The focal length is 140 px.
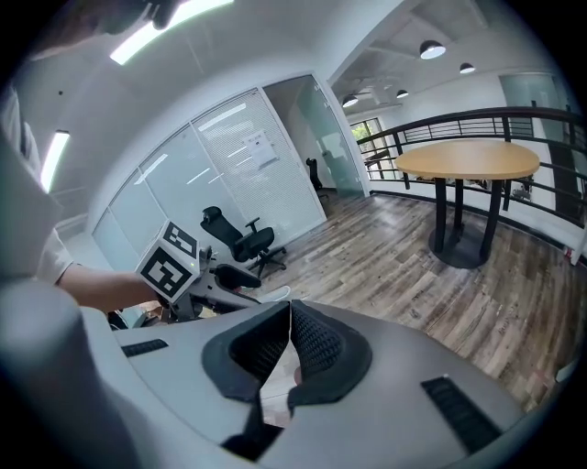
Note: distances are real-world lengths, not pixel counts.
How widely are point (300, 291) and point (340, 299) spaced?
0.411 meters

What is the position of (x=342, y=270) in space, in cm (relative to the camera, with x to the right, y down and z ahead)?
(48.0, 37.2, 124.1)

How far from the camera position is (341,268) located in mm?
1269

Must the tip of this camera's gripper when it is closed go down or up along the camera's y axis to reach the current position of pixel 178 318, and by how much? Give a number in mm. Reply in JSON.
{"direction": "down", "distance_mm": 73}

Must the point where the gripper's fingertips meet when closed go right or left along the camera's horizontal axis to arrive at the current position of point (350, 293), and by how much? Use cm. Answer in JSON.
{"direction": "right", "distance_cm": 47.4}

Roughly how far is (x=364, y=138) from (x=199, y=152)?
8.413 feet

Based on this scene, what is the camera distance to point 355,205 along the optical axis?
88.38 inches

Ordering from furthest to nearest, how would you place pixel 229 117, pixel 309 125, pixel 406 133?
1. pixel 406 133
2. pixel 309 125
3. pixel 229 117

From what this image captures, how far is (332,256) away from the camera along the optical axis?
148.3 centimetres

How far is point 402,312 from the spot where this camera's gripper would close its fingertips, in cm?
101.0

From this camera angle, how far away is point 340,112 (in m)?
1.769

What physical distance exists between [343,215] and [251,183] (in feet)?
4.883

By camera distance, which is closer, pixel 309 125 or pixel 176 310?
pixel 176 310

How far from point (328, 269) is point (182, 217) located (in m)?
2.156

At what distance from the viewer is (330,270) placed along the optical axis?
51.88 inches

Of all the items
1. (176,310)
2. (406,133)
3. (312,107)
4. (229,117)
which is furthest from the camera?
(406,133)

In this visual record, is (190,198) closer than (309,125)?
Yes

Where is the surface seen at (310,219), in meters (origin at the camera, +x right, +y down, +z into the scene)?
(0.303, -0.196, 2.224)

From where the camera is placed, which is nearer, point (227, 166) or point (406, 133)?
point (227, 166)

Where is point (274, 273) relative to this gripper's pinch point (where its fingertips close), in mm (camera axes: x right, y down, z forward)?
(-211, 485, 1616)

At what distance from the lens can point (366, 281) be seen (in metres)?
1.008

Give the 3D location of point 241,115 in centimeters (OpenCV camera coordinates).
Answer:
(-70.7, -163.7, 156.2)

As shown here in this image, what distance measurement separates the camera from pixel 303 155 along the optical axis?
11.283 feet

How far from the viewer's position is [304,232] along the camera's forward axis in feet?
7.451

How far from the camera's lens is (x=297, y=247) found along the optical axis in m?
1.995

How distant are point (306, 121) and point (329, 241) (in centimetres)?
262.5

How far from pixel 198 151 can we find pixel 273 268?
197.1cm
